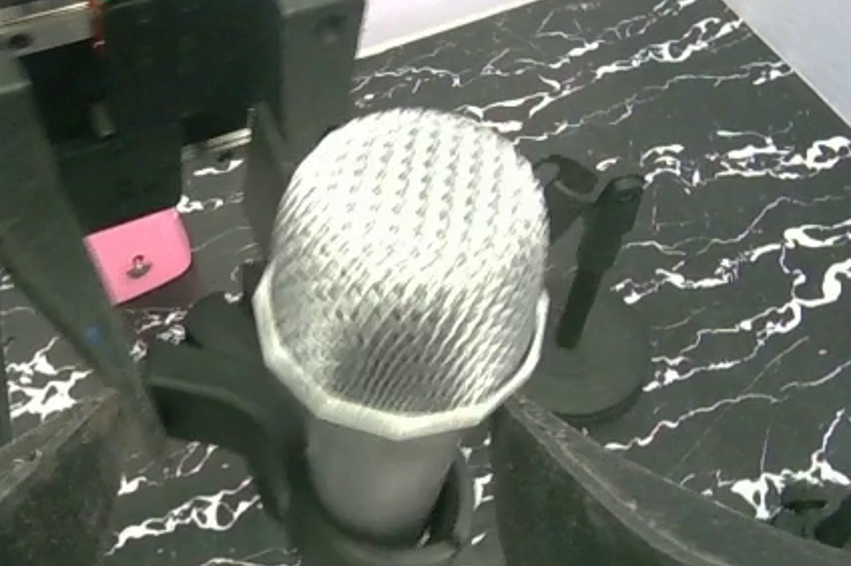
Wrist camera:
The Euclidean distance from the gripper fingertips to the microphone at (398, 300) is 5 centimeters.
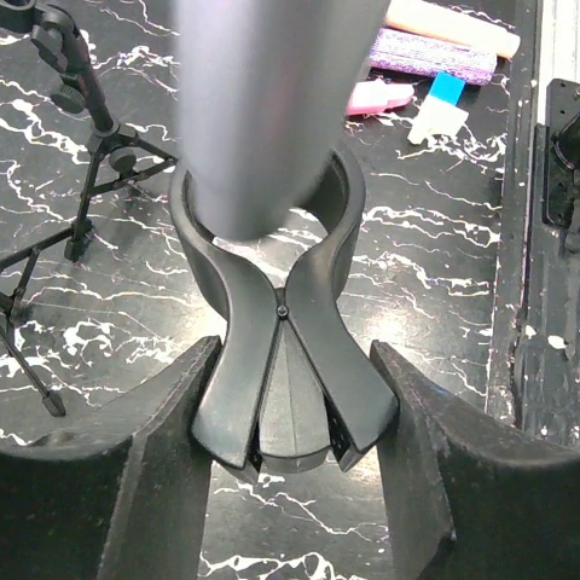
The Euclidean distance from the gripper fingertips to the tripod at (54, 35) is 26 centimeters.
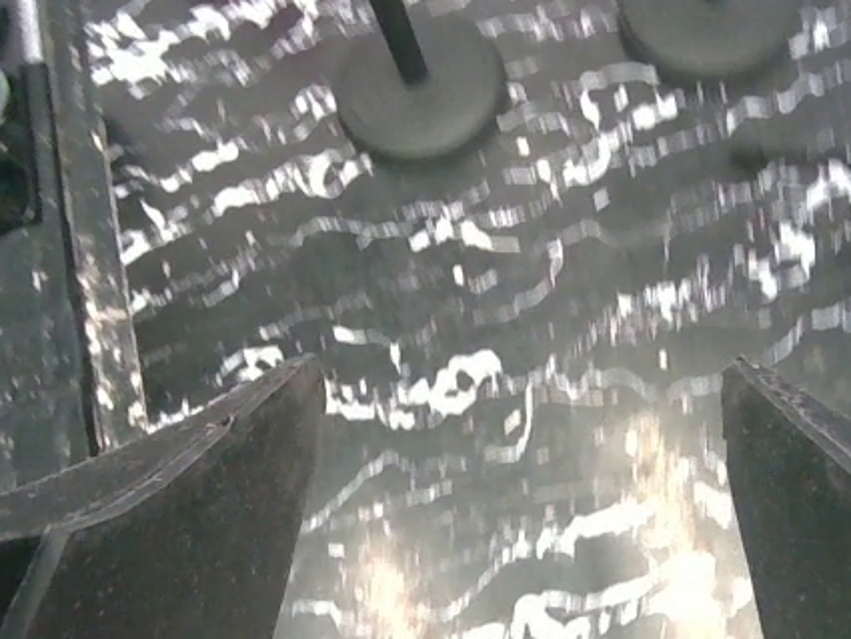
The Euclidean distance from the gripper fingertips to the clip stand at (421, 85) is 38 centimeters.
